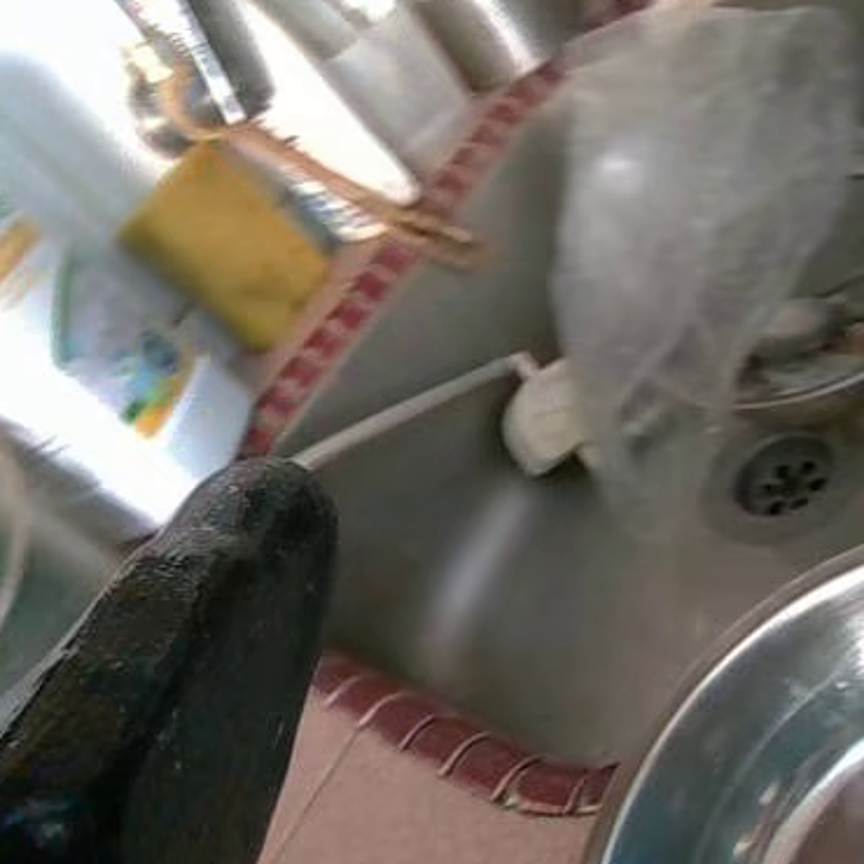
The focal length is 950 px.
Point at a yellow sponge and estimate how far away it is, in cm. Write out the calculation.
Position in the image: (211, 230)
Edges: (160, 184), (304, 302)
Apparent size = √((304 − 160)² + (302 − 184)²) = 186 px
Actual size ≈ 9.1 cm
Distance = focal length × actual size ÷ apparent size = 950 × 9.1 ÷ 186 = 46.5 cm
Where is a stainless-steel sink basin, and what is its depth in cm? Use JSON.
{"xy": [491, 584], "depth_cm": 51.8}
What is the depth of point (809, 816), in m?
0.181
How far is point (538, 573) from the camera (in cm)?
51.3
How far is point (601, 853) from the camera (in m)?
0.164
